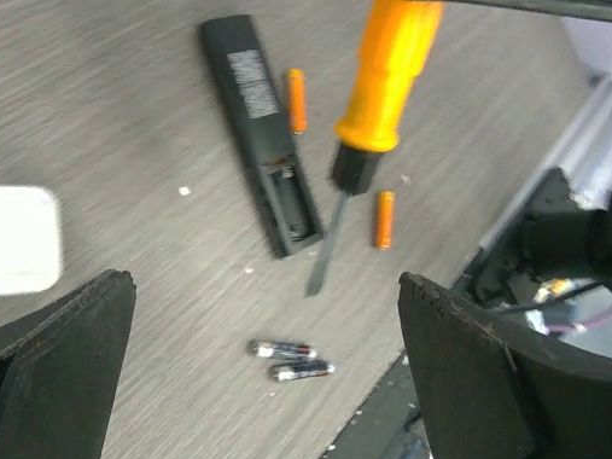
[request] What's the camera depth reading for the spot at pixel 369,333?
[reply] From the lens, the spot at pixel 369,333 is about 344mm away.
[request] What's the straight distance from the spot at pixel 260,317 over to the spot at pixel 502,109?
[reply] The 3D distance between the spot at pixel 260,317 and the spot at pixel 502,109 comes to 332mm.
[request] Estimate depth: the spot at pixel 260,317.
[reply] Seen from the camera, the spot at pixel 260,317 lies at a depth of 292mm.
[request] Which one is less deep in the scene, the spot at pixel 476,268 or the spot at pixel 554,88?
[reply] Of the spot at pixel 476,268 and the spot at pixel 554,88, the camera is closer to the spot at pixel 476,268.
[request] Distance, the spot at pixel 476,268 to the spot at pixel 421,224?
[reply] Measured point to point, the spot at pixel 476,268 and the spot at pixel 421,224 are 74mm apart.
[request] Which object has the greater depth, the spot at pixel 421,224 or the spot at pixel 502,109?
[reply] In terms of distance to the camera, between the spot at pixel 421,224 and the spot at pixel 502,109 the larger belongs to the spot at pixel 502,109.
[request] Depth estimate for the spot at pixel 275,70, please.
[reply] From where the picture was taken, the spot at pixel 275,70 is about 315mm away.
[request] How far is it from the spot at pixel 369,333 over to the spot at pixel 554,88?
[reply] The straight-line distance between the spot at pixel 369,333 and the spot at pixel 554,88 is 381mm.
